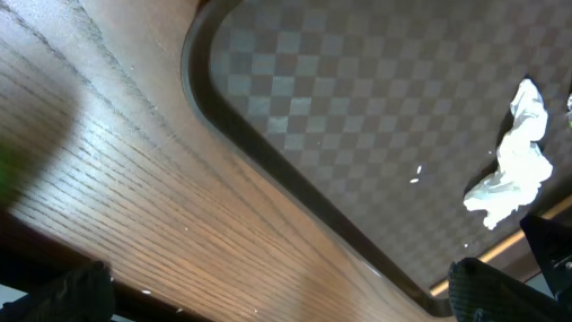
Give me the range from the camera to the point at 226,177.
Depth: 23.7 centimetres.
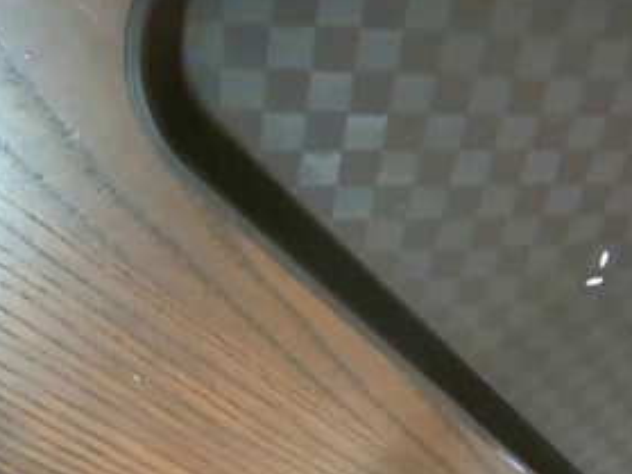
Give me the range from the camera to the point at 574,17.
Depth: 21.2 centimetres.
